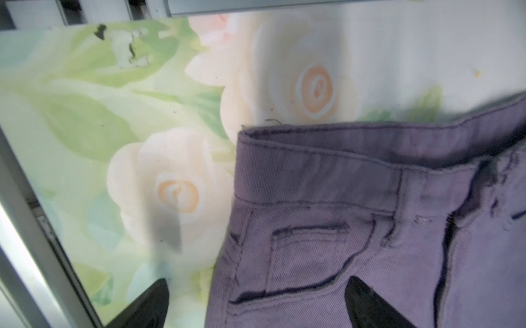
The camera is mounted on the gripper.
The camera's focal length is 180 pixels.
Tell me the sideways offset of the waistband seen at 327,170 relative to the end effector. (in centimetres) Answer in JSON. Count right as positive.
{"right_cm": 4}
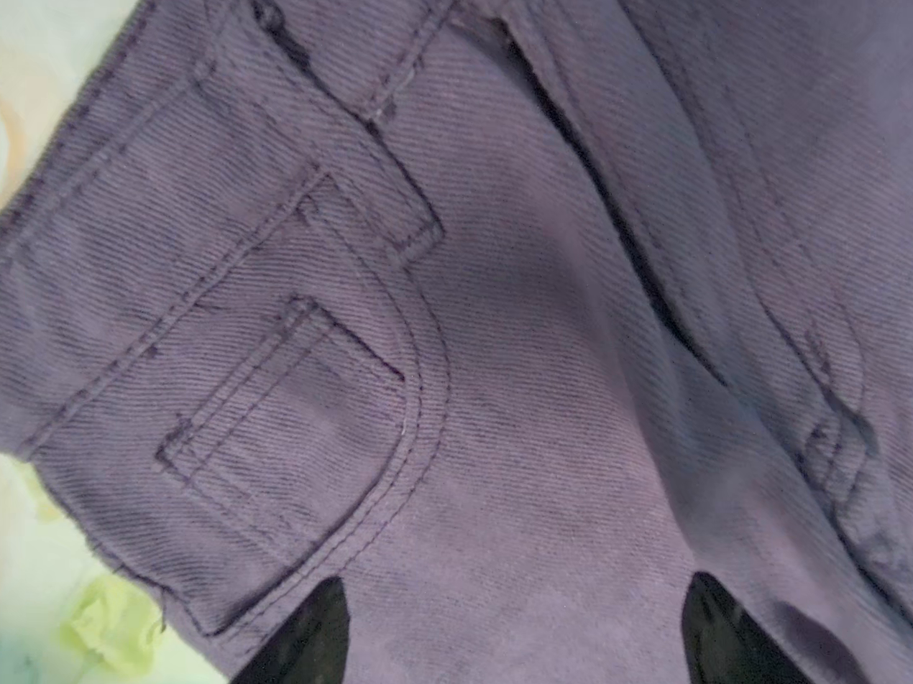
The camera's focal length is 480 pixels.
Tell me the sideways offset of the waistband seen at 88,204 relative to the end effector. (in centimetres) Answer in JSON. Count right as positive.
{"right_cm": -10}
